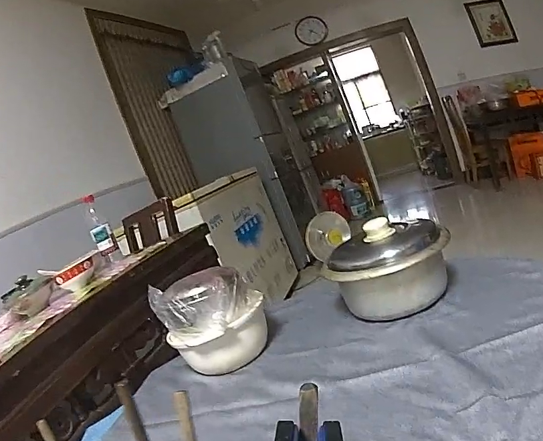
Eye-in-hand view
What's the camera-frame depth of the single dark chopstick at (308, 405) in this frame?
Around 0.12 meters.
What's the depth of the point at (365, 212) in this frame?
Around 4.40 meters.
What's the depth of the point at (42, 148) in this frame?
Around 1.96 meters.
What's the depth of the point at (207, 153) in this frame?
Around 3.26 meters.
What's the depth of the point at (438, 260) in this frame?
Around 0.60 meters.
